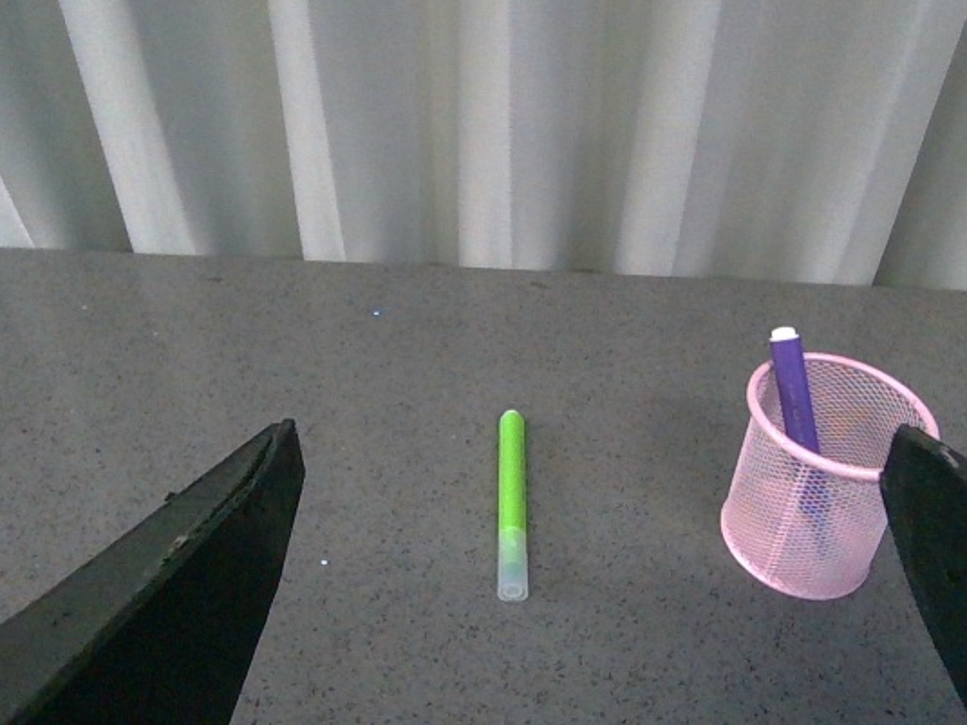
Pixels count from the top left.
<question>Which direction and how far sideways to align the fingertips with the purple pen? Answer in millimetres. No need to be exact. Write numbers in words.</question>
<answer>Right: one hundred thirty millimetres.</answer>
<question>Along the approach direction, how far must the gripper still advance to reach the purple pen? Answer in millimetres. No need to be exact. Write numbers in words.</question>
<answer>Two hundred thirty-one millimetres.</answer>
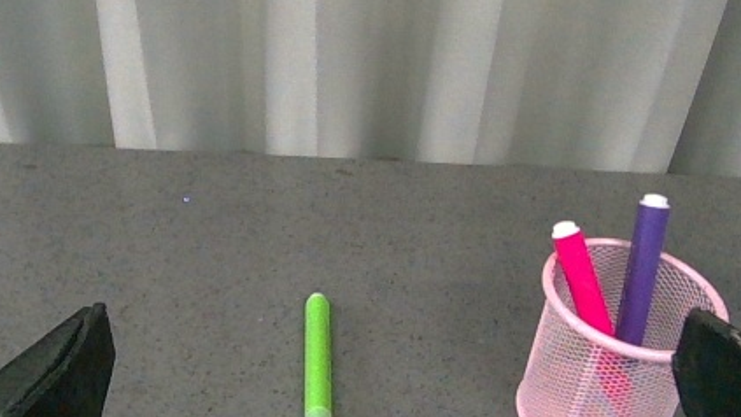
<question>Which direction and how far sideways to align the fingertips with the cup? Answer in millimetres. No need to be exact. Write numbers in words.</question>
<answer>Right: one hundred thirty millimetres.</answer>
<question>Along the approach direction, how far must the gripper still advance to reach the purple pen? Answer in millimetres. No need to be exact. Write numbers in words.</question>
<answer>One hundred ninety-eight millimetres.</answer>
